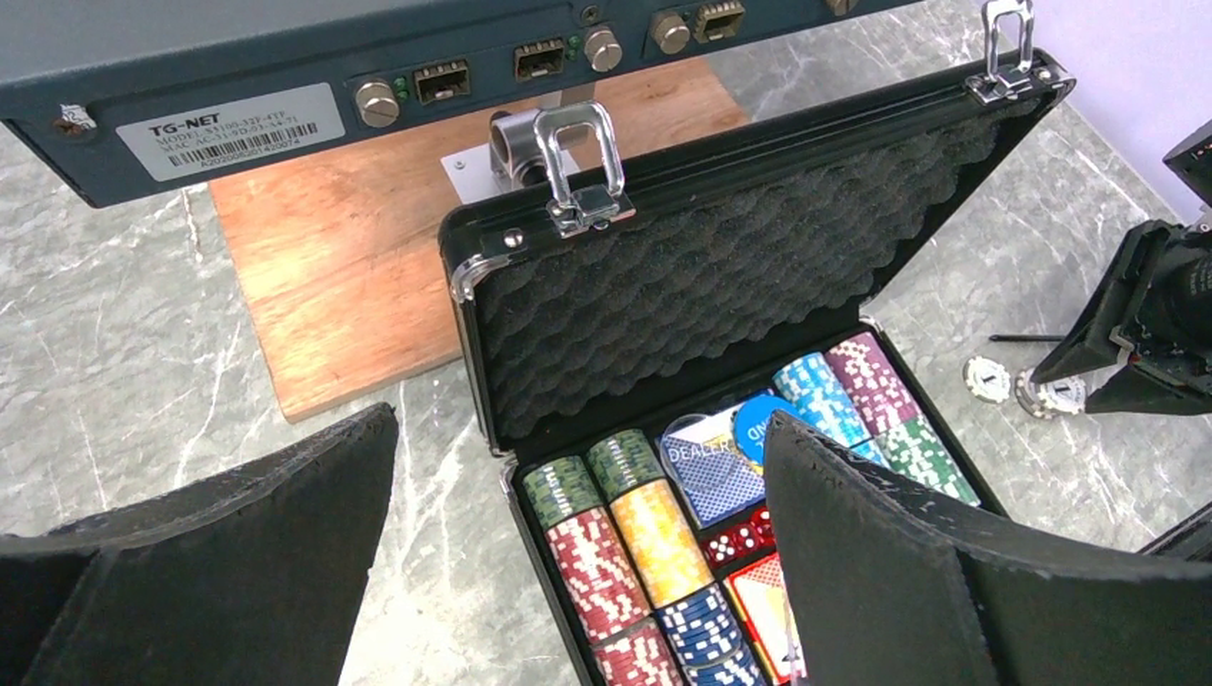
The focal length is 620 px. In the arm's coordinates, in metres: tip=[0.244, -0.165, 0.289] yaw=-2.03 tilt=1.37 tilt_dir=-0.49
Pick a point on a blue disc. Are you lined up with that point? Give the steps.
Blue disc: at (746, 425)
Where the gripper would land if lowered vertically: (538, 563)
Error right in the picture ≈ 0.133 m
Error up in the picture ≈ 0.090 m
Picture right, in the arm's axes = (cos(yaw), sin(yaw)) = (cos(-2.03), sin(-2.03)) = (-0.443, -0.896)
Picture up, in the arm's axes = (-sin(yaw), cos(yaw)) = (0.896, -0.443)
Move = error right · picture right + error up · picture up = 0.133 · (-0.443, -0.896) + 0.090 · (0.896, -0.443) = (0.022, -0.159) m
New position = tip + move = (0.244, -0.165) + (0.022, -0.159) = (0.266, -0.324) m
Length of the move = √(0.022² + (-0.159)²) = 0.161 m
Lined up (within 0.02 m)? 0.161 ≥ 0.02, so no
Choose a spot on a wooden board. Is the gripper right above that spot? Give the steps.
Wooden board: at (330, 215)
Where the gripper would land if lowered vertically: (538, 563)
Error right in the picture ≈ -0.172 m
Error up in the picture ≈ 0.252 m
Picture right, in the arm's axes = (cos(yaw), sin(yaw)) = (cos(-2.03), sin(-2.03)) = (-0.443, -0.896)
Picture up, in the arm's axes = (-sin(yaw), cos(yaw)) = (0.896, -0.443)
Move = error right · picture right + error up · picture up = -0.172 · (-0.443, -0.896) + 0.252 · (0.896, -0.443) = (0.302, 0.042) m
New position = tip + move = (0.244, -0.165) + (0.302, 0.042) = (0.546, -0.123) m
Length of the move = √(0.302² + 0.042²) = 0.305 m
Lined up (within 0.02 m)? 0.305 ≥ 0.02, so no
